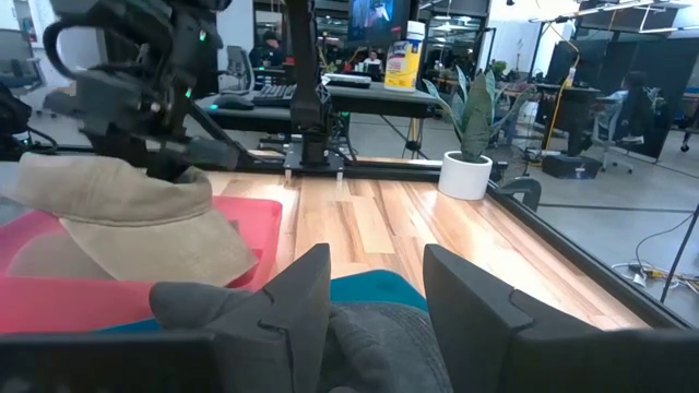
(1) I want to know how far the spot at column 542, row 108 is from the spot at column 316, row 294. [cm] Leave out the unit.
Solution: 413.1
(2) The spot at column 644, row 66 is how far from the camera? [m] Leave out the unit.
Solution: 3.412
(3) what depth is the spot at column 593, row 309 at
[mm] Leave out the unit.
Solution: 408
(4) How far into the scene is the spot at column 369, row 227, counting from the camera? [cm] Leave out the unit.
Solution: 55.5
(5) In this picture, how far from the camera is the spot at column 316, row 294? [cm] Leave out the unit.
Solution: 7.6
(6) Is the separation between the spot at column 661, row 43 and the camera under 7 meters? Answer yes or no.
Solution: yes
